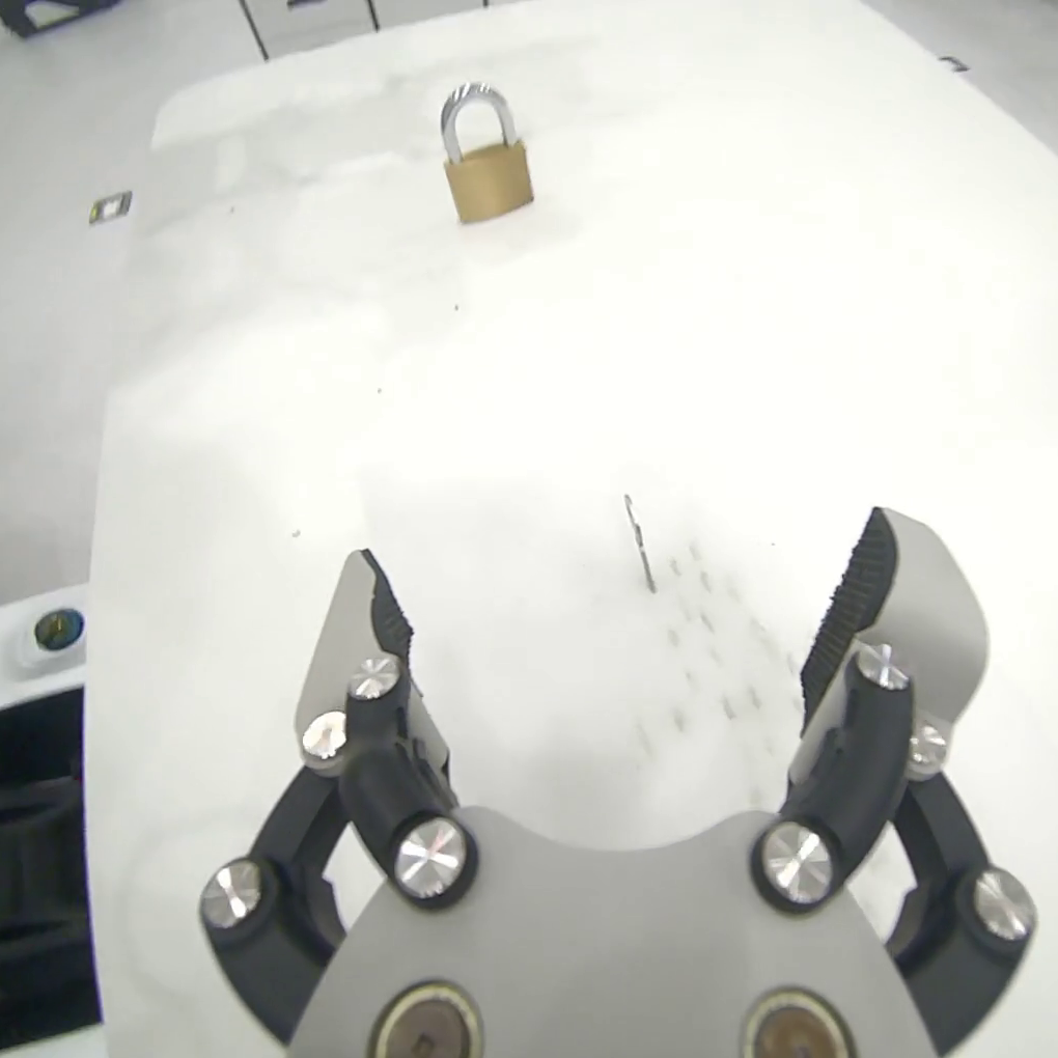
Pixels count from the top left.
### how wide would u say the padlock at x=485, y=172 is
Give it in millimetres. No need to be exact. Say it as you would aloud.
Forty-three millimetres

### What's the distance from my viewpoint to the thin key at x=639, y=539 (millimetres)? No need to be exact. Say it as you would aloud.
One hundred ninety-four millimetres

